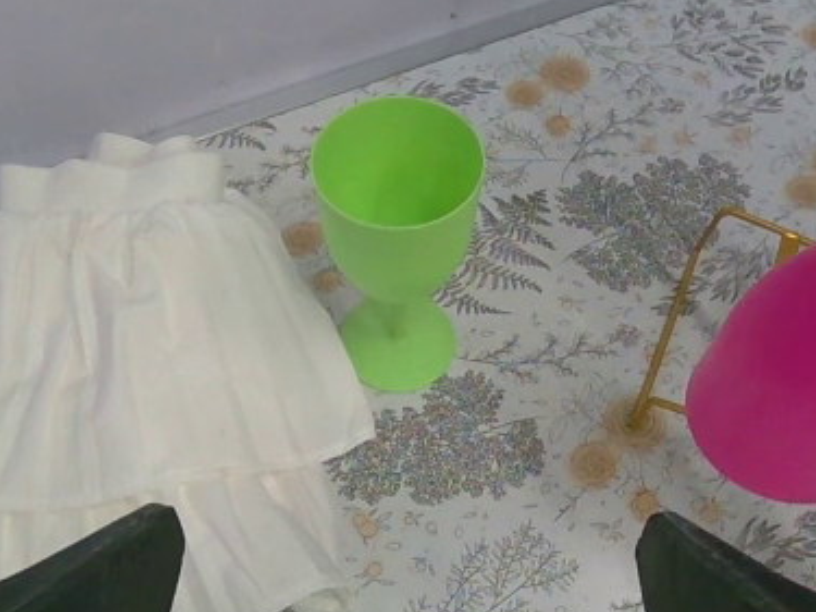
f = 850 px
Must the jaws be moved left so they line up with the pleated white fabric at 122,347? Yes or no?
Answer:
yes
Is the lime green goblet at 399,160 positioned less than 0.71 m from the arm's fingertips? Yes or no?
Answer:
yes
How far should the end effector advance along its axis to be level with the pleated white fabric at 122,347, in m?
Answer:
0.256 m
